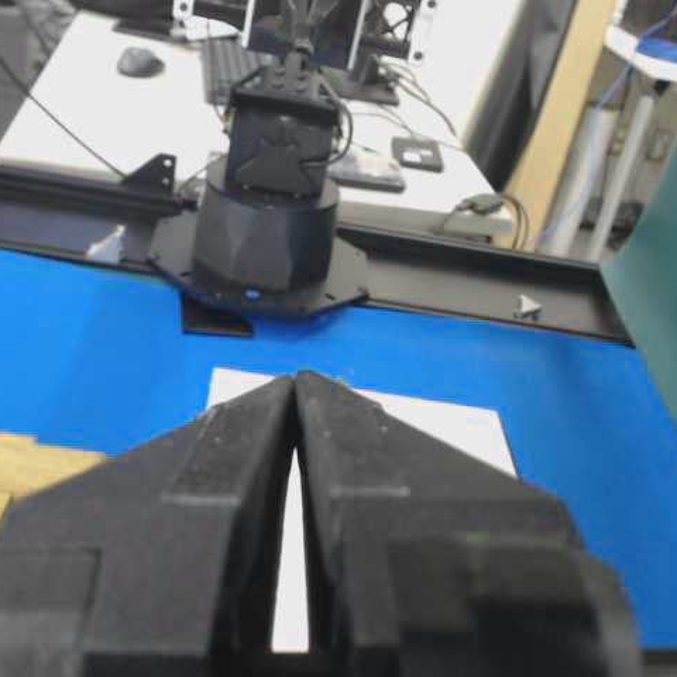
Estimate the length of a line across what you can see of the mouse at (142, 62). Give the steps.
Actual span ≈ 7.5 cm
Edge pixels: (117, 62), (164, 62)
Span in the image = 164 - 117 = 47 px
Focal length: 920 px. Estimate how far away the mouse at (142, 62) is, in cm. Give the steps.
Distance = focal length · actual span / span in the image = 920 · 7.5 / 47 = 146.8 cm
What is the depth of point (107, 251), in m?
0.796
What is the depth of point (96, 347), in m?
0.672
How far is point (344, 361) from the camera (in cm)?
71.0
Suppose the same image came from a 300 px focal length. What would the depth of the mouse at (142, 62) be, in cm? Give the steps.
Distance = focal length · actual span / span in the image = 300 · 7.5 / 47 = 47.9 cm
